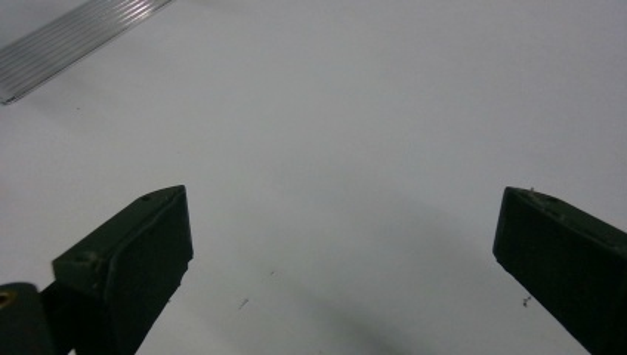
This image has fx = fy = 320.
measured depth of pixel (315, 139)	21 cm.
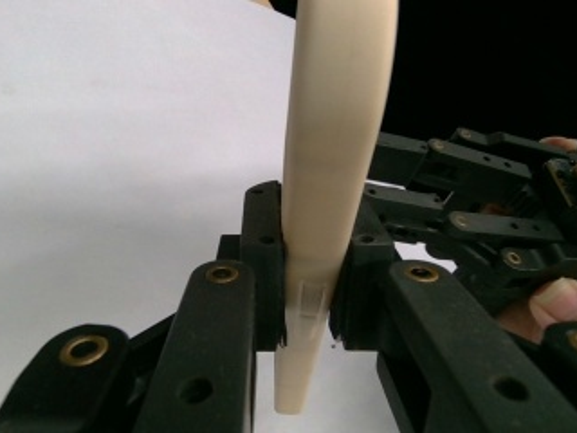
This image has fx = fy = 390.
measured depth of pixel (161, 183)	25 cm.
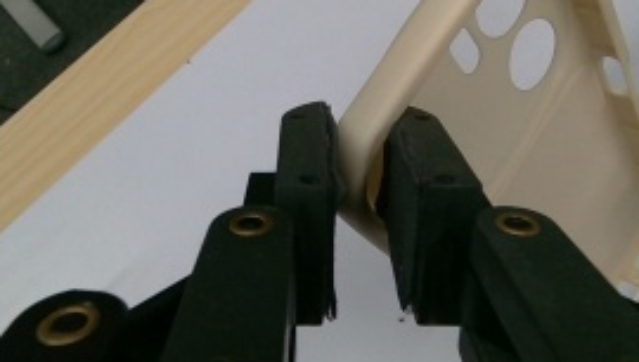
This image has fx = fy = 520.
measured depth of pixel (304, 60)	34 cm.
